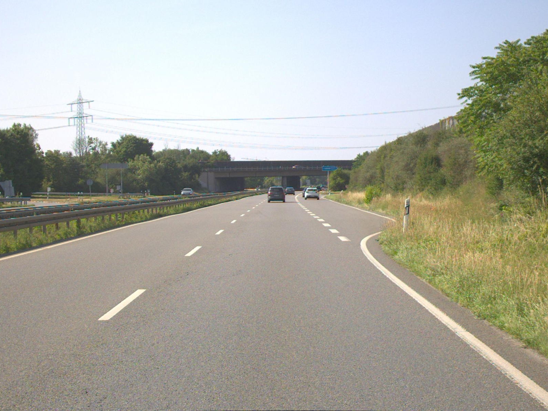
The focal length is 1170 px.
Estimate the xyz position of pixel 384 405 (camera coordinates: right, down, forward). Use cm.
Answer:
(77, 138, 816)

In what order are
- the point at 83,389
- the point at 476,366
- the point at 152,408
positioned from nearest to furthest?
1. the point at 152,408
2. the point at 83,389
3. the point at 476,366

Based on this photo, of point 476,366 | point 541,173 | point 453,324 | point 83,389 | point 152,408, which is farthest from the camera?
point 541,173

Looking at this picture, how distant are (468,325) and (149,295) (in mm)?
5037

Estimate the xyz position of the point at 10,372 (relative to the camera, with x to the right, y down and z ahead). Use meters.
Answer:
(-2.14, 1.34, 9.56)

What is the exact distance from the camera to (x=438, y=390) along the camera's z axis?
881 cm

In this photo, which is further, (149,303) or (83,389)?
(149,303)

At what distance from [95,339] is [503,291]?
5507 millimetres

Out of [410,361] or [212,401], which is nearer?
[212,401]

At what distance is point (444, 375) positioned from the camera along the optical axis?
373 inches

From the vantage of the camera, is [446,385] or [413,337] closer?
[446,385]

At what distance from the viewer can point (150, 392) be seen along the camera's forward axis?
8.76 metres

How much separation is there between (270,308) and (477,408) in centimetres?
673

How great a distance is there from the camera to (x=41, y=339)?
1156 centimetres

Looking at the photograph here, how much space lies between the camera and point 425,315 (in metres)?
14.1

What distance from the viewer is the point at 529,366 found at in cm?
997

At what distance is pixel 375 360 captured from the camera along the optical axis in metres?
10.4

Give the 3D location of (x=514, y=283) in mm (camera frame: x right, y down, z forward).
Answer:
(3178, 1020, 15470)

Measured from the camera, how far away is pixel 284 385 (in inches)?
356

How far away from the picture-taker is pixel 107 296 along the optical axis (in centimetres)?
1623

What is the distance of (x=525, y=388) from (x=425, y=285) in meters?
9.12

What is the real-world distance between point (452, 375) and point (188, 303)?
6.32 m

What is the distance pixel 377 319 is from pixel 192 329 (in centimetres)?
233
